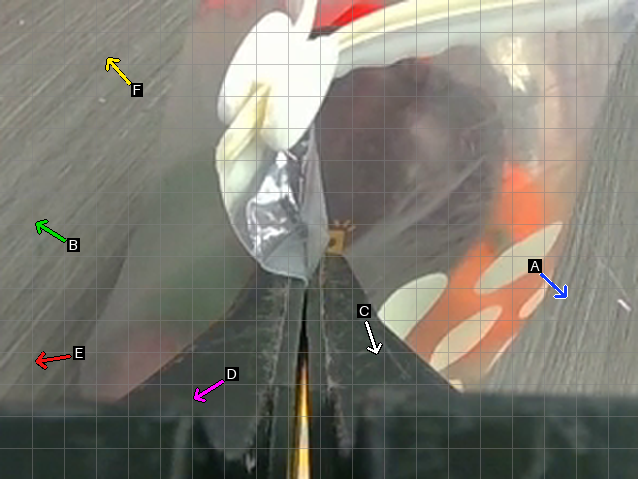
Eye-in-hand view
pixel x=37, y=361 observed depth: 13 inches
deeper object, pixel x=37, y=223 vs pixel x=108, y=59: pixel x=108, y=59
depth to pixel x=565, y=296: 18 inches
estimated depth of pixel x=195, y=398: 3 inches
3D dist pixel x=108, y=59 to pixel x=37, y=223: 4 inches
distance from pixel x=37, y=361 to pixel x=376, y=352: 10 inches
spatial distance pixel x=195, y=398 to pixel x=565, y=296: 15 inches
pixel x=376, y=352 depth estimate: 4 inches
